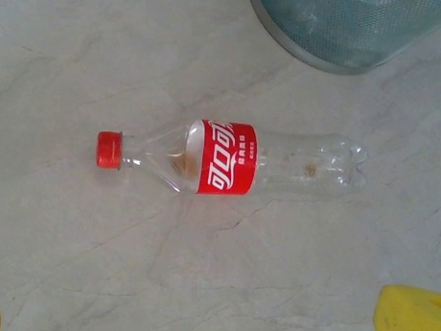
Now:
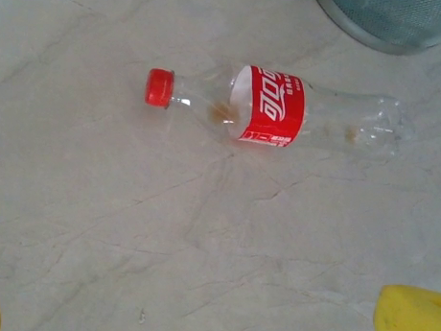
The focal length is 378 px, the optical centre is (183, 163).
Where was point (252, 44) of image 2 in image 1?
[206, 74]
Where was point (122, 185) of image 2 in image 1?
[81, 229]
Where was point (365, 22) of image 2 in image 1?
[315, 45]
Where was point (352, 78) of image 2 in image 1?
[307, 99]
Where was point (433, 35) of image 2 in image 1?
[380, 53]
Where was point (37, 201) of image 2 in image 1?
out of view
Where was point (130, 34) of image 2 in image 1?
[82, 74]
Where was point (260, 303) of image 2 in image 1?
out of view
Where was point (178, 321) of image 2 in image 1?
out of view
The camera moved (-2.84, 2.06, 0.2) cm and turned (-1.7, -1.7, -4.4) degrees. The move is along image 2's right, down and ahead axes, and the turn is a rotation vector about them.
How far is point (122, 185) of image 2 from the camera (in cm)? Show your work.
Match in image 1: (81, 229)
Lens distortion: small
With the camera's turn undone = (81, 229) rotated by (1.7, 1.7, 4.4) degrees = (89, 210)
Shift in x = 89 − 122 = -33 px
Pixels from centre = 89 − 183 = -94 px
Depth = (focal length × move right − pixels from centre × move ahead) ÷ shift = (378 × (-2.84) − (-94) × 0.2) ÷ (-33) = (-1073.52 − (-18.8)) ÷ (-33) = -1054.72 ÷ (-33) = 32.0 cm
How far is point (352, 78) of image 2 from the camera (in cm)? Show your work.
Match in image 1: (307, 99)
Lens distortion: small
With the camera's turn undone = (307, 99) rotated by (1.7, 1.7, 4.4) degrees = (325, 97)
Shift in x = 325 − 352 = -27 px
Pixels from centre = 325 − 183 = 142 px
Depth = (focal length × move right − pixels from centre × move ahead) ÷ shift = (378 × (-2.84) − 142 × 0.2) ÷ (-27) = (-1073.52 − 28.4) ÷ (-27) = -1101.92 ÷ (-27) = 40.8 cm
